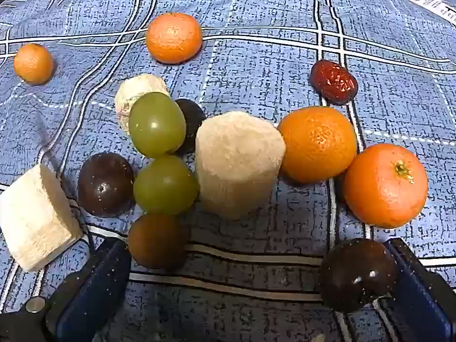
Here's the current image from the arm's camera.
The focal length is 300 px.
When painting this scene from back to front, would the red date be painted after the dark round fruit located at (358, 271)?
no
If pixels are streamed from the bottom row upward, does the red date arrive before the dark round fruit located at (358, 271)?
no
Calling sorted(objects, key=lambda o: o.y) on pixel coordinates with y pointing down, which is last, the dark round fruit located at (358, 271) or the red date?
the dark round fruit
